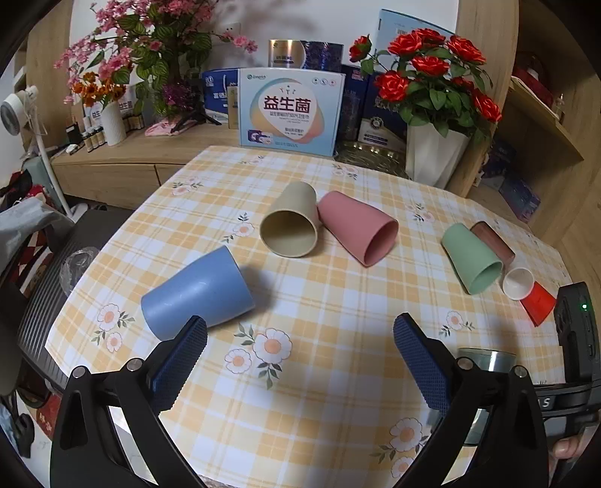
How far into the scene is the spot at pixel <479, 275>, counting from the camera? approx. 28.9 cm
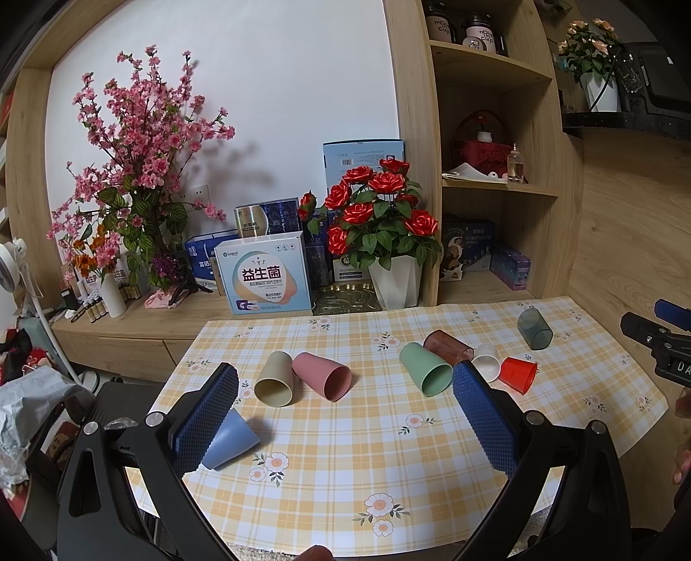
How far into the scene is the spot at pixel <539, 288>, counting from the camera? approx. 73.1 cm
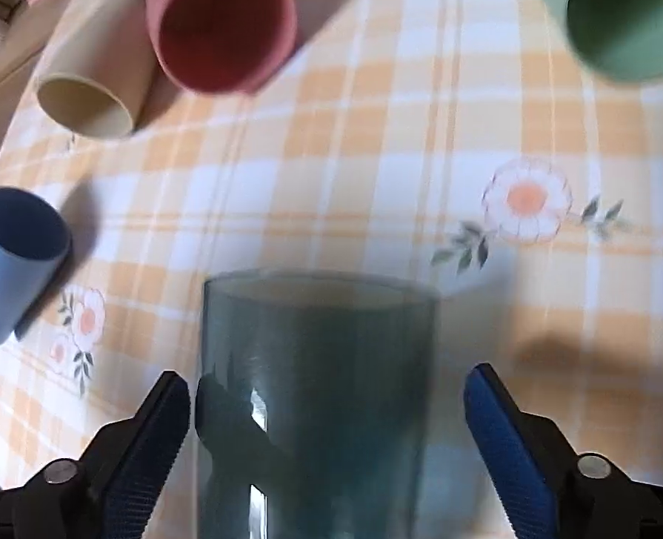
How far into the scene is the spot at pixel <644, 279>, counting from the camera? approx. 12.3 cm
